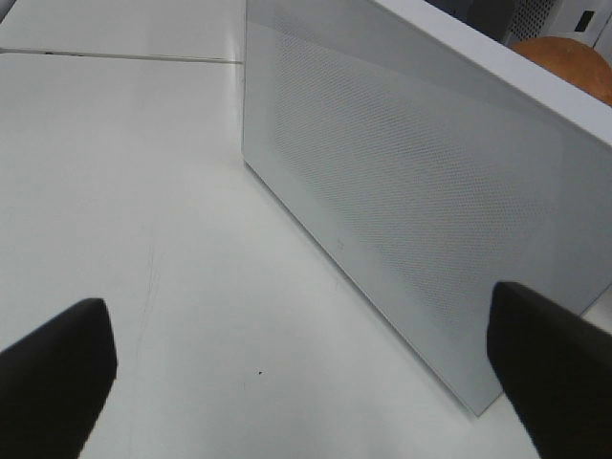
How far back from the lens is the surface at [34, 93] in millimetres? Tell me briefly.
Around 616 millimeters.
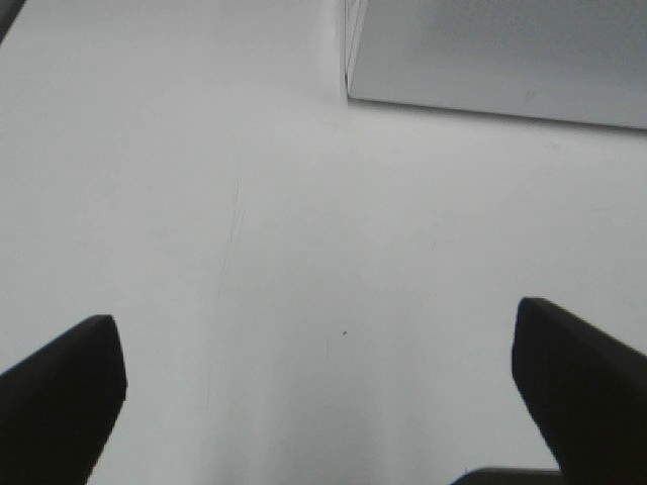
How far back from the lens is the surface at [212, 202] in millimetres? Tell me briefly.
Around 425 millimeters.
